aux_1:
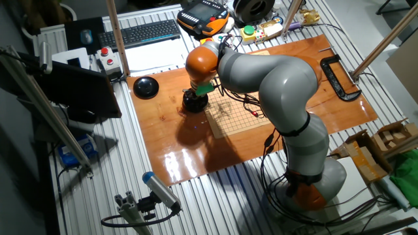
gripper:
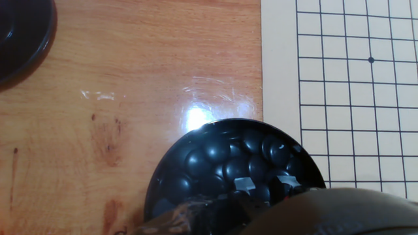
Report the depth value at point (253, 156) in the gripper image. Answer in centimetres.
22.2cm
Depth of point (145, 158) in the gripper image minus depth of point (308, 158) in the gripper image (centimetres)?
3.4cm
